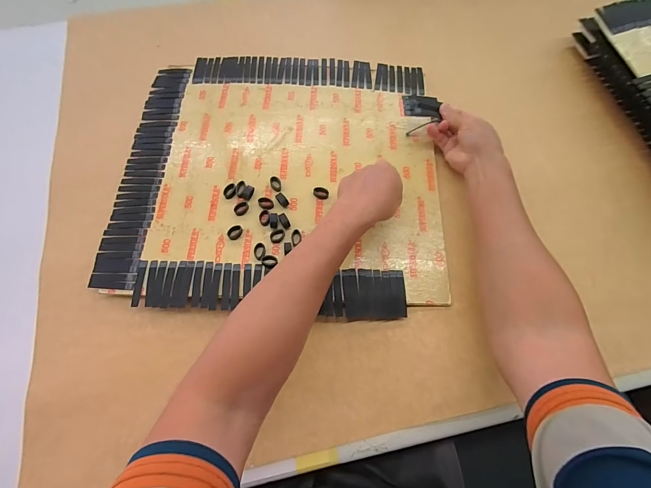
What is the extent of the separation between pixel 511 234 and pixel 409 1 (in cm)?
53.0

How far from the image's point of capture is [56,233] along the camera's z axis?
1.367 ft

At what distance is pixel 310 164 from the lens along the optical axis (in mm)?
459

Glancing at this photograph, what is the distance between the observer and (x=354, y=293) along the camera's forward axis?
15.77 inches

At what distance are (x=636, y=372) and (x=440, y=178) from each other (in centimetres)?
33.1

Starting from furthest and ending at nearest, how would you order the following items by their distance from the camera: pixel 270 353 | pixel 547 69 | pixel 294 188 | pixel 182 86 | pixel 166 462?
pixel 547 69 > pixel 182 86 > pixel 294 188 > pixel 270 353 > pixel 166 462

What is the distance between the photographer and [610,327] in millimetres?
420

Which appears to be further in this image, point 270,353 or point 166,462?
point 270,353

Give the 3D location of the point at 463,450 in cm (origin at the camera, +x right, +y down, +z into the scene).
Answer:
(21.9, 32.9, 52.5)

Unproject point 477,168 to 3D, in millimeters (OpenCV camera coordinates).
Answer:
(200, -101, 424)

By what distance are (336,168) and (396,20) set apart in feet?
1.210

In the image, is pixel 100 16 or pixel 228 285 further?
pixel 100 16

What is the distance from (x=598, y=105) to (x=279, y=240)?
560mm

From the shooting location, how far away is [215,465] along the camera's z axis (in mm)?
211

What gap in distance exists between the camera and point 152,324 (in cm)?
39.3

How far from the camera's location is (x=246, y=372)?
0.814ft

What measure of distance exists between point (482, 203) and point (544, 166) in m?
0.200

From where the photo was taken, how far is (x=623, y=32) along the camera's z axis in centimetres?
51.2

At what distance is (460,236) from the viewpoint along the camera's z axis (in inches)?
17.62

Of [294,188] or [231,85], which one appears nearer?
[294,188]

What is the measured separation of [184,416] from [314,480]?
13.35 inches

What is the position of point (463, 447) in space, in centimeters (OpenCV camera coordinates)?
(21.9, 32.5, 52.6)

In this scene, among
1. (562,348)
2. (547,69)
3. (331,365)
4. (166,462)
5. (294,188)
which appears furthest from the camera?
(547,69)
